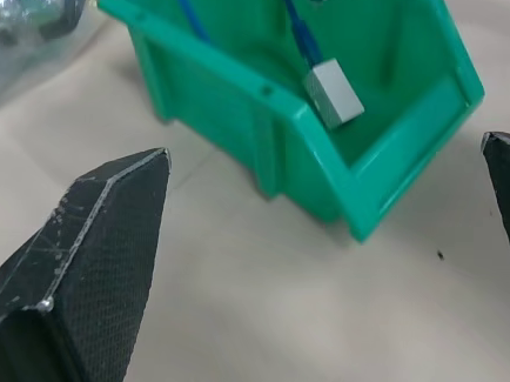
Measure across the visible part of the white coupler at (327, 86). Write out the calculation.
Real size ≈ 3.3 cm
Edge pixels: (315, 65), (347, 121)
Size in the image = √((347 - 315)² + (121 - 65)²) = 64 px
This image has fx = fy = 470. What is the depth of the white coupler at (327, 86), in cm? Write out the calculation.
Distance = focal length · real size / size in the image = 470 · 3.3 / 64 = 24.2 cm
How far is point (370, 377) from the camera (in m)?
0.169
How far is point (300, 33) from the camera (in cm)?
26.2
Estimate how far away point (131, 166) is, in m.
0.082
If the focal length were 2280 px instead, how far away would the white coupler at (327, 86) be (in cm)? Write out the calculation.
Distance = focal length · real size / size in the image = 2280 · 3.3 / 64 = 117.6 cm
